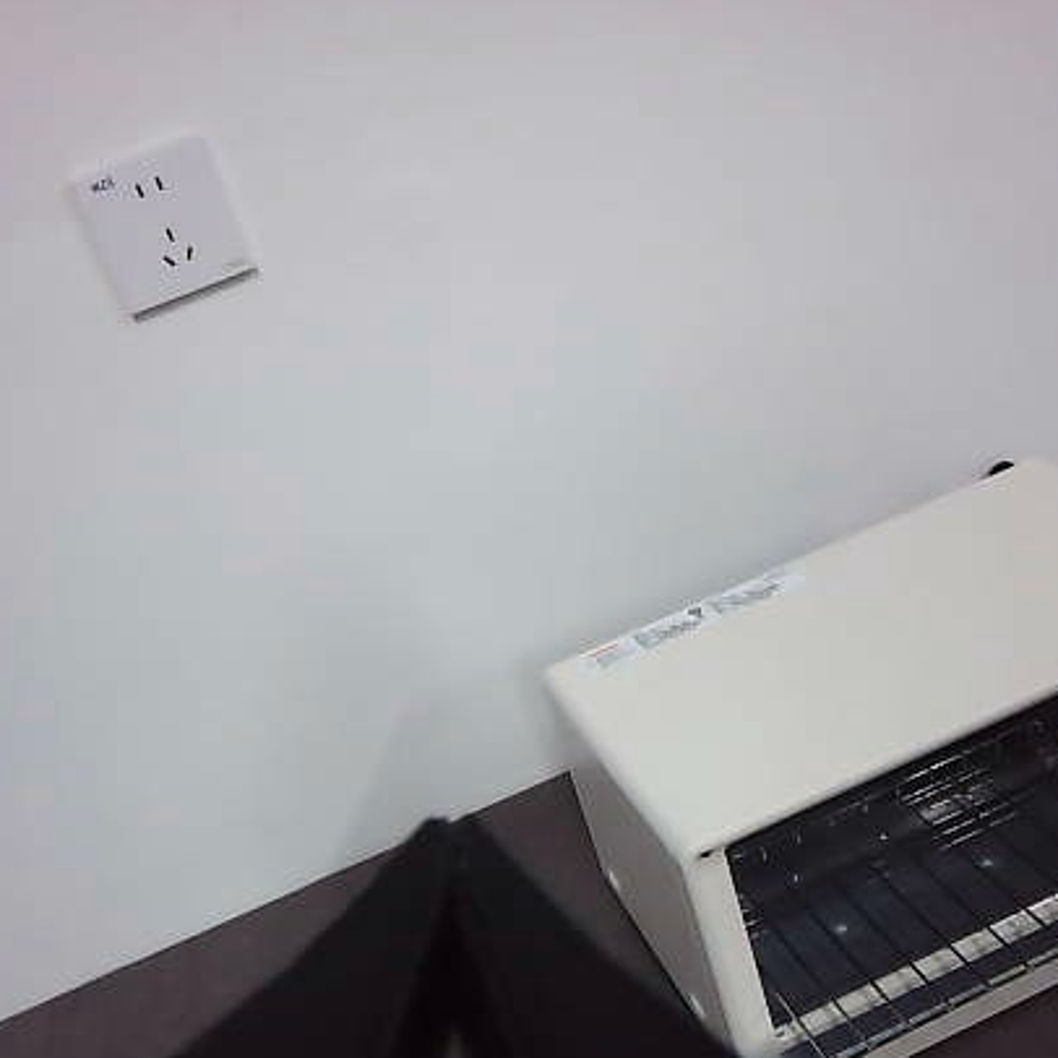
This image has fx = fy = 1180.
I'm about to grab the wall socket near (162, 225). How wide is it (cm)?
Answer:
9.1
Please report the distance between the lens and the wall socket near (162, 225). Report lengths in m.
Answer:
0.743
